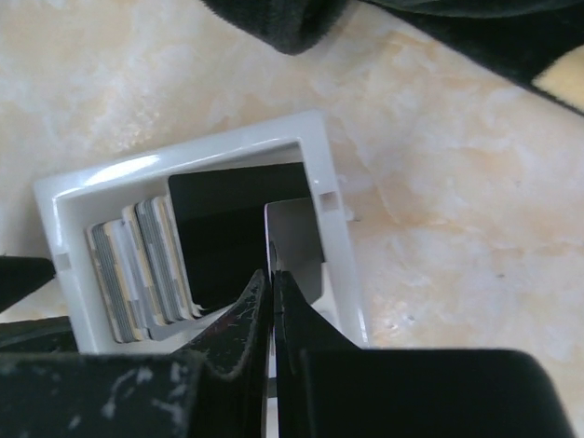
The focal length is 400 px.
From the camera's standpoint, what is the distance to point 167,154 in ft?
0.525

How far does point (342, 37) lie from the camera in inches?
8.64

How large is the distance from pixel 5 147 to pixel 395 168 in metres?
0.235

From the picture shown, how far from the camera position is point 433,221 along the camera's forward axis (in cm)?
22.5

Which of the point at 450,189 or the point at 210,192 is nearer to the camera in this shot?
the point at 210,192

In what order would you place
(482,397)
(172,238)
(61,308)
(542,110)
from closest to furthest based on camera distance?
(482,397) < (172,238) < (542,110) < (61,308)

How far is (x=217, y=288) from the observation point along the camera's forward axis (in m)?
0.168

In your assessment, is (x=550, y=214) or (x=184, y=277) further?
(x=550, y=214)

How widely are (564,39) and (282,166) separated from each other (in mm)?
154

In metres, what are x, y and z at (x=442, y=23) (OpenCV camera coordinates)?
(0.076, -0.098, 0.203)

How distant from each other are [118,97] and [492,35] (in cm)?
20.5

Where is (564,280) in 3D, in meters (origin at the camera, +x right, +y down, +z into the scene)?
(0.150, 0.034, 0.222)

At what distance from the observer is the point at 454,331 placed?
23.0 centimetres

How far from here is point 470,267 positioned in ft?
0.741

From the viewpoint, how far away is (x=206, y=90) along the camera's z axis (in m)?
0.229

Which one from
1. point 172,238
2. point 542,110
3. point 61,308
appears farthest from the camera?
point 61,308

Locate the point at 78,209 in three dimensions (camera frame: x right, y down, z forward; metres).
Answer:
(-0.088, -0.004, 0.164)

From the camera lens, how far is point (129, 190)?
164 mm

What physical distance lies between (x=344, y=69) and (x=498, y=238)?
0.413 feet

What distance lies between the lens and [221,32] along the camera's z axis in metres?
0.225

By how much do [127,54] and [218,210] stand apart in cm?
12.9

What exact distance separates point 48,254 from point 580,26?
1.050 ft

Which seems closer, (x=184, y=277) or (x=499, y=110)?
(x=184, y=277)
